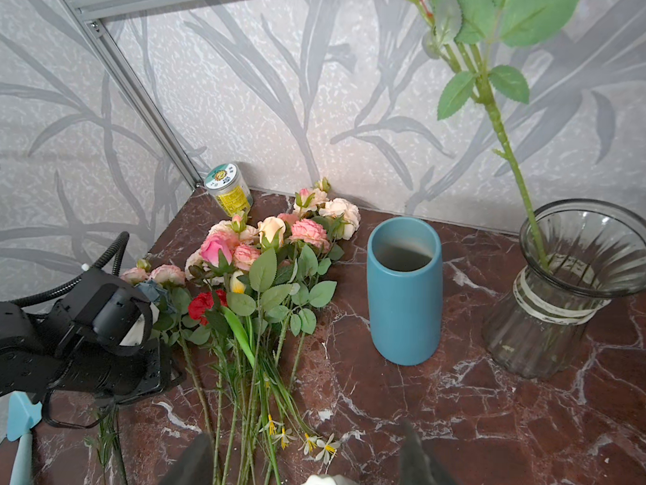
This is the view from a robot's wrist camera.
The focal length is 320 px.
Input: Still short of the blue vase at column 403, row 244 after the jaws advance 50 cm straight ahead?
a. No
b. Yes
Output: a.
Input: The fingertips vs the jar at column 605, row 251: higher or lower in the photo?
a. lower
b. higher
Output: a.
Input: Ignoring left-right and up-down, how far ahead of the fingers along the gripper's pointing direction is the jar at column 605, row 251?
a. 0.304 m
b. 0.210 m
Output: b.
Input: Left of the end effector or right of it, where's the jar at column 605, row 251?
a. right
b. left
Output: a.
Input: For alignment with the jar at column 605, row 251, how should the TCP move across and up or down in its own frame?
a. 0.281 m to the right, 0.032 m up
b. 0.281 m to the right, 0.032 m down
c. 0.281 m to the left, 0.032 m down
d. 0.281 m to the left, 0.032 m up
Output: b.
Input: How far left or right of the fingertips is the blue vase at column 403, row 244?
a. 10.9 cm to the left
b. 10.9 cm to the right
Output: b.
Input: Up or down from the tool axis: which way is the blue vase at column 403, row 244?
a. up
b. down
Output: b.
